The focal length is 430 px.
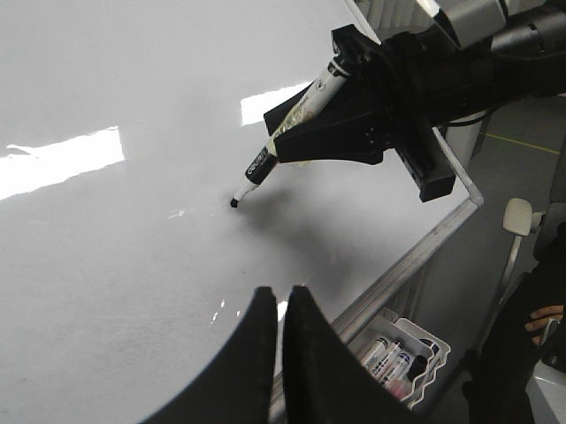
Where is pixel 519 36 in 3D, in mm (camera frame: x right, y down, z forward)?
(155, -104, 289)

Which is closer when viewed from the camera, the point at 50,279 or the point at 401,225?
the point at 50,279

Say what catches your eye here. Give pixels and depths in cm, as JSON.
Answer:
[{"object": "white tray", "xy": [402, 353], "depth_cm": 53.4}, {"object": "marker", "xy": [263, 165], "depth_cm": 32.5}]

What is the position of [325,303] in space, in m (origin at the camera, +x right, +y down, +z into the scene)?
(0.034, 0.087, 0.346)

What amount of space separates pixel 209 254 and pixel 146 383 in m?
0.09

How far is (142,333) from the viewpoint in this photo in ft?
0.86

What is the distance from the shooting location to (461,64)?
289 mm

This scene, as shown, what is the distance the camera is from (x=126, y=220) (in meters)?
0.28

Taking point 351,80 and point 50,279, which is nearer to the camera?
point 50,279

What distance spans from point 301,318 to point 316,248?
0.900 feet

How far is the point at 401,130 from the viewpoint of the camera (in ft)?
0.98

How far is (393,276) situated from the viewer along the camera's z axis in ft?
1.33

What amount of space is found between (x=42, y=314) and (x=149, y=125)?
0.14m

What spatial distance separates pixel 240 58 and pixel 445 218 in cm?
29.5

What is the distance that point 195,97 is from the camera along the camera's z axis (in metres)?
0.36

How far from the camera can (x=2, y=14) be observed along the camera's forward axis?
0.29m

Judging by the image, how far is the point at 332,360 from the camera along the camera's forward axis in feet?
0.26
